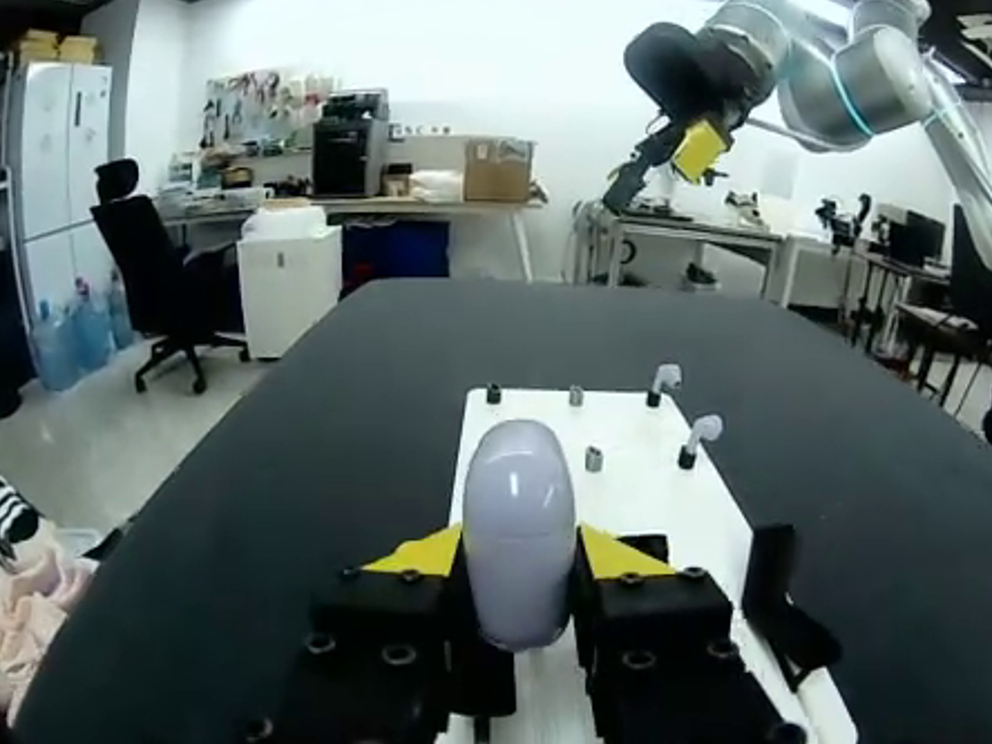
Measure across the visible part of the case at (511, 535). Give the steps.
Actual span ≈ 2.4 cm
Opposite edges: (463, 535), (575, 535)
Span in pixels = 575 − 463 = 112 px
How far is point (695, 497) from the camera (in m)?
0.250
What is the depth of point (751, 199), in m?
2.357
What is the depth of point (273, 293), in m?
1.975
